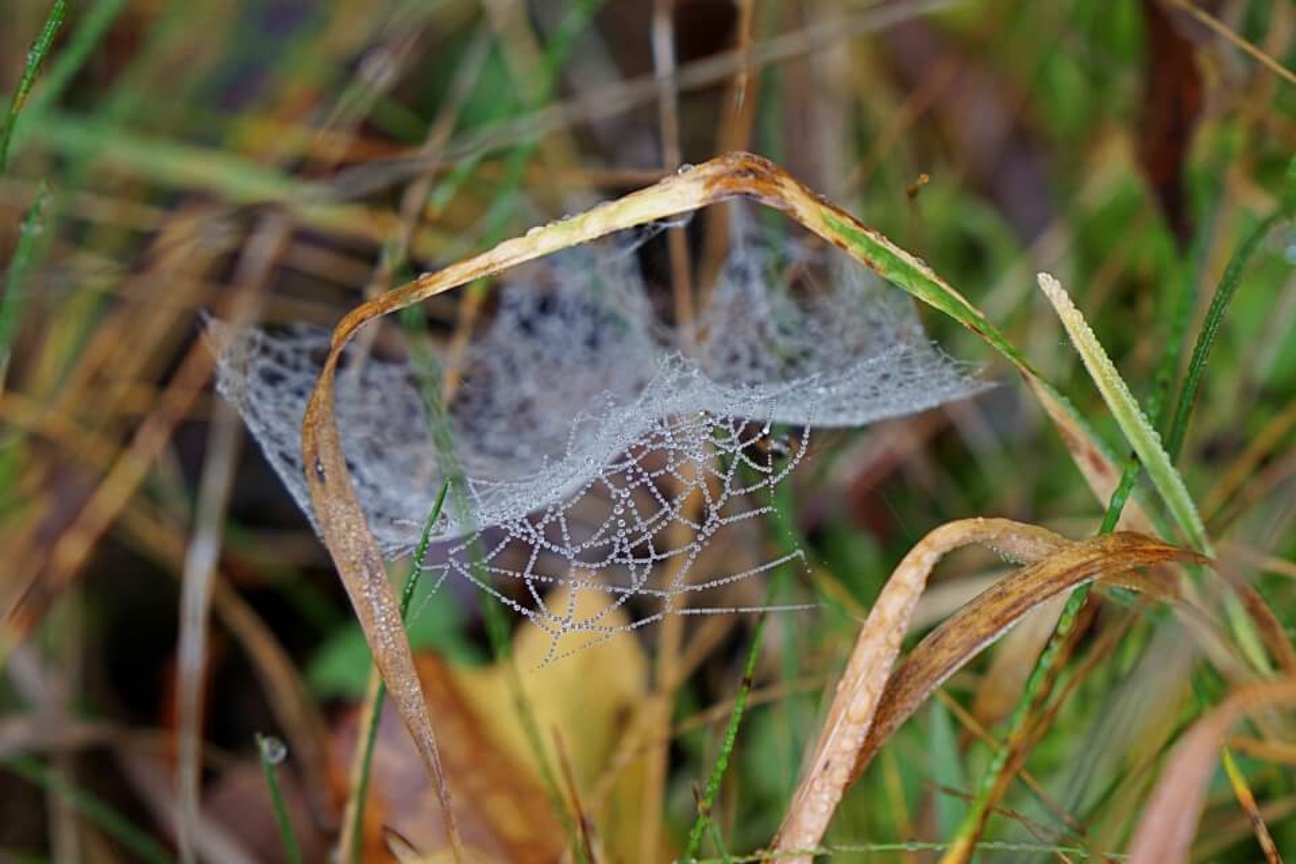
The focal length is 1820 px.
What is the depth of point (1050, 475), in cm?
31.8
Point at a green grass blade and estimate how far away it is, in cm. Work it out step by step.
Location: (1129, 416)
Endpoints: (1045, 273), (1210, 554)
Size in pixels = sqrt((1210 - 1045)^2 + (554 - 273)^2) = 326 px
Real size ≈ 3.8 cm
Distance = focal length * real size / size in pixels = 1820 * 3.8 / 326 = 21.2 cm
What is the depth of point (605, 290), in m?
0.31
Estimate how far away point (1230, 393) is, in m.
0.30
